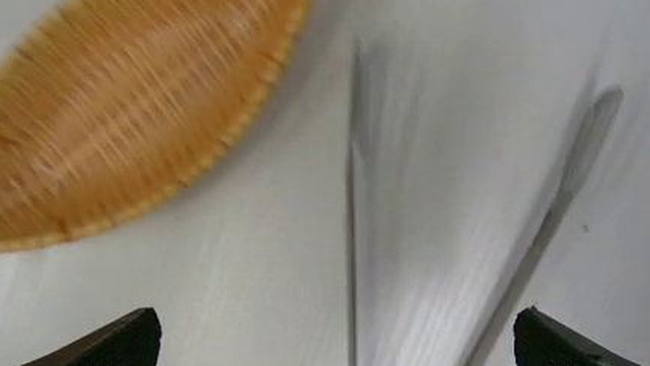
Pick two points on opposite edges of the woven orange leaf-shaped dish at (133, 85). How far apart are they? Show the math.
Real span ≈ 10.8 cm
Opposite edges: (59, 5), (194, 179)
Apparent span = √((194 - 59)² + (179 - 5)²) = 220 px
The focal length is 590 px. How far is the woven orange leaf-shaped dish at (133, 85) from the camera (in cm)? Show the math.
Distance = focal length × real span / apparent span = 590 × 10.8 / 220 = 29.0 cm
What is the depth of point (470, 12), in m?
0.302
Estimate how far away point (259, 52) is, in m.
0.290
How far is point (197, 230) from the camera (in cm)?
32.2
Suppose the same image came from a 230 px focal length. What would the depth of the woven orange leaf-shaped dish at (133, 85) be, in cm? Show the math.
Distance = focal length × real span / apparent span = 230 × 10.8 / 220 = 11.3 cm
